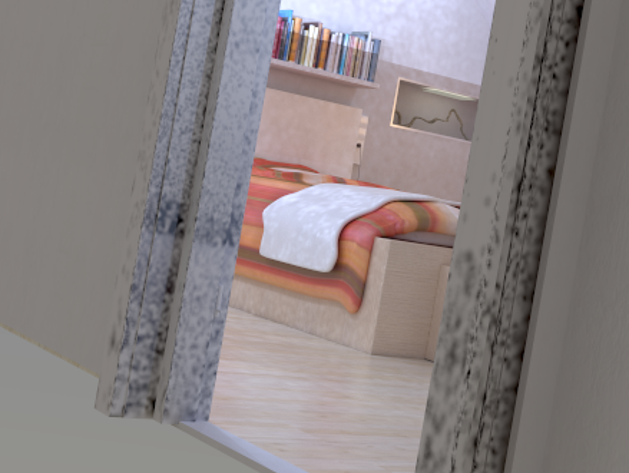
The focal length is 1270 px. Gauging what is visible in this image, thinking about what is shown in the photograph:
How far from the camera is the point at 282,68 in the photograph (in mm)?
6988

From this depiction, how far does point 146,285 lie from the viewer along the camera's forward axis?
2.34 meters

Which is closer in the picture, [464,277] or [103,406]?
[464,277]

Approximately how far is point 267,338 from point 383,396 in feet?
2.77

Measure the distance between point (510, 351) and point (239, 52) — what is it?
0.95 meters

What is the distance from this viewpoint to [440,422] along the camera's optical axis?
1.55 metres

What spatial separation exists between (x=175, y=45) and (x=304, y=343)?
5.79ft

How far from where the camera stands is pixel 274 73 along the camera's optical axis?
7103 millimetres

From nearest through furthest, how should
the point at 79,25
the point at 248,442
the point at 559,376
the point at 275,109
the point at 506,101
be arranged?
the point at 506,101 → the point at 559,376 → the point at 248,442 → the point at 79,25 → the point at 275,109

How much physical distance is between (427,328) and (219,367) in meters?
1.08

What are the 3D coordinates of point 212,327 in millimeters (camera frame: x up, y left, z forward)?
(-170, 189, 2397)

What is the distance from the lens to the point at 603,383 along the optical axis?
157 cm

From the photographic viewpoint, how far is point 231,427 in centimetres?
238

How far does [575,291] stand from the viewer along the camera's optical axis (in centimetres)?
163

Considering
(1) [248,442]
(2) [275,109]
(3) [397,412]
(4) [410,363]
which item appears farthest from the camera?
(2) [275,109]

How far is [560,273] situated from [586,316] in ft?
0.21

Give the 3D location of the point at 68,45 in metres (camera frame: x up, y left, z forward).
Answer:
(0.48, 0.62, 3.22)

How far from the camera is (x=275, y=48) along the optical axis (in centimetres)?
686

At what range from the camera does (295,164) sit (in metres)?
7.13

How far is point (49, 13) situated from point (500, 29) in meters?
2.06

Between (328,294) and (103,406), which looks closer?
(103,406)

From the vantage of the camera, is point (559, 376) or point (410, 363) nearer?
point (559, 376)

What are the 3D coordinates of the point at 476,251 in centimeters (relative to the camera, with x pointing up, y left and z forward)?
(-2, -20, 154)
